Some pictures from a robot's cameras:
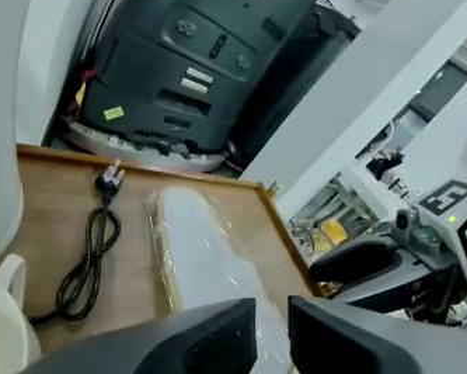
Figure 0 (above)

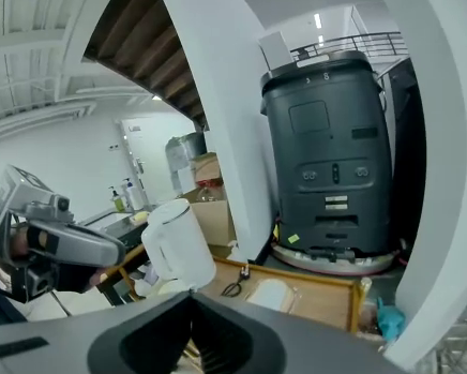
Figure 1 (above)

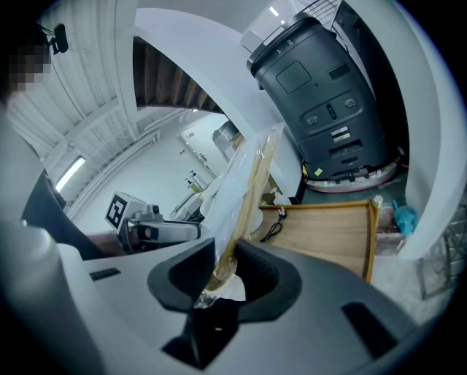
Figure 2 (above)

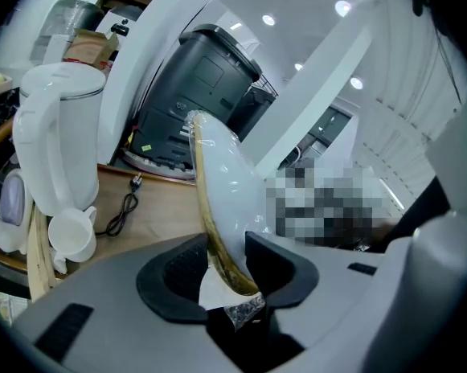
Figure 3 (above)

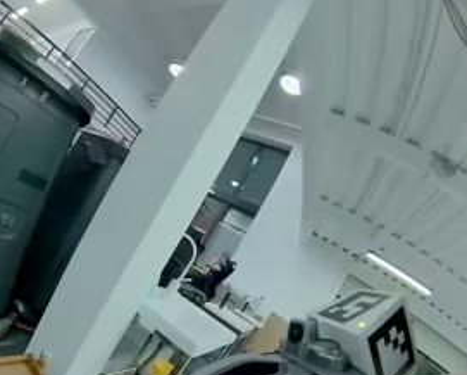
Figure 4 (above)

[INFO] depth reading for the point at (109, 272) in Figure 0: 20 cm
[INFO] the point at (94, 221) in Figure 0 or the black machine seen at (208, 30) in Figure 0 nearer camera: the point at (94, 221) in Figure 0
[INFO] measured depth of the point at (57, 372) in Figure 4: 57 cm
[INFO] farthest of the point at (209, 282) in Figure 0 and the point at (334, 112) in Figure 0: the point at (334, 112) in Figure 0
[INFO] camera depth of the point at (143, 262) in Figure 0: 23 cm
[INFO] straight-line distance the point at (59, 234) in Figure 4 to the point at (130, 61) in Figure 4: 592 cm
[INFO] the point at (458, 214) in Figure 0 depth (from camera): 12 cm
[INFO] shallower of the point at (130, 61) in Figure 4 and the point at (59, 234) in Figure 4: the point at (59, 234) in Figure 4
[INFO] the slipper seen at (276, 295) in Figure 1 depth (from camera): 34 cm
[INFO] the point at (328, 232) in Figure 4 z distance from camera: 536 cm
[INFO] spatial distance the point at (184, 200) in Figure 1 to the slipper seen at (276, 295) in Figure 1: 35 cm
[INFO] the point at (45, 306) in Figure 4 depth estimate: 86 cm
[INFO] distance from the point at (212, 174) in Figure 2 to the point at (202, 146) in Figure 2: 96 cm
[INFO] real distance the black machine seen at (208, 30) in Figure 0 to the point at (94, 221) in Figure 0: 62 cm
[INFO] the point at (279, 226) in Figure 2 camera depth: 39 cm
